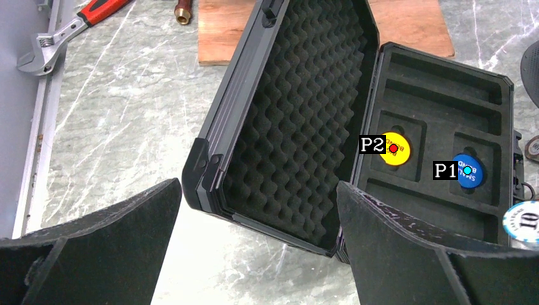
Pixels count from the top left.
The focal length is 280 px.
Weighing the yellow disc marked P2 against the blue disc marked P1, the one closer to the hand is the yellow disc.
